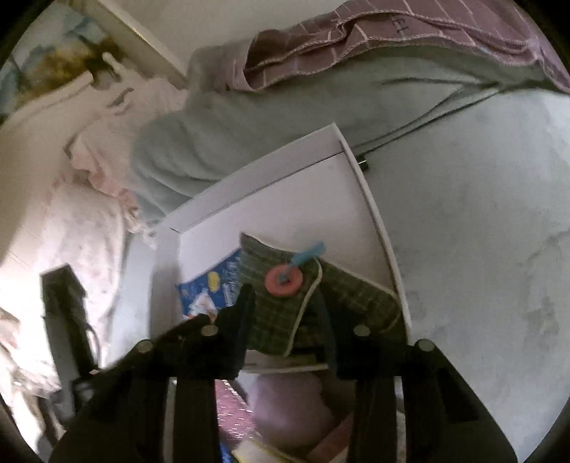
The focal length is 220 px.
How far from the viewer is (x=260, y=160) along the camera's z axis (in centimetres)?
21.8

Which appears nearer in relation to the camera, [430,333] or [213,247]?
[430,333]

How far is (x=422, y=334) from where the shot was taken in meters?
0.110

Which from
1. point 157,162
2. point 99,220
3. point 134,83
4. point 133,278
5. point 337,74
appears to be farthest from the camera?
point 134,83

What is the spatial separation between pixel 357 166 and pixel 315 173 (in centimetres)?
7.2

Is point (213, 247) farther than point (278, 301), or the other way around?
point (213, 247)

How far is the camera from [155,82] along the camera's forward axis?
2.299 feet

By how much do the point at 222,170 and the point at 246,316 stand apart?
8.50 inches

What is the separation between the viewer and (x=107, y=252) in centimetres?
46.4

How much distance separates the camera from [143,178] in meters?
0.301

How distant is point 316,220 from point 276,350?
11.5cm

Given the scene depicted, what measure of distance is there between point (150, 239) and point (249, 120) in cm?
32.4

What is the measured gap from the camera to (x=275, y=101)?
0.199 m

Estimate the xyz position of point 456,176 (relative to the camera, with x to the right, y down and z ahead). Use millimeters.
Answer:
(151, -52, 142)

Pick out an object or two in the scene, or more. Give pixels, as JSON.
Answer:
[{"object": "mauve checked cloth", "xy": [392, 39]}, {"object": "coral ring-shaped button", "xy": [284, 280]}]

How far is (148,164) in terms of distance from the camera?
0.946ft

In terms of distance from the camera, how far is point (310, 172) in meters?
0.221

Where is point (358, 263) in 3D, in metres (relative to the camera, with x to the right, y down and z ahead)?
(0.056, 0.021, 0.156)
